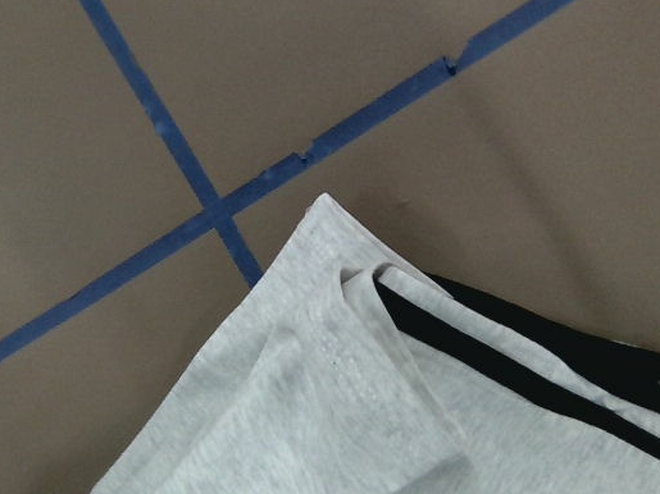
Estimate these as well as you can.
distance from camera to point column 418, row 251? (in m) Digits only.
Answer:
0.261
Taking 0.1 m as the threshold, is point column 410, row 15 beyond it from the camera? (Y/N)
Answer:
Y.
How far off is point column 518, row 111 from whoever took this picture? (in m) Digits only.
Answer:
0.247
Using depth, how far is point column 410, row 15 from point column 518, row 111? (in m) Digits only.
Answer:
0.060
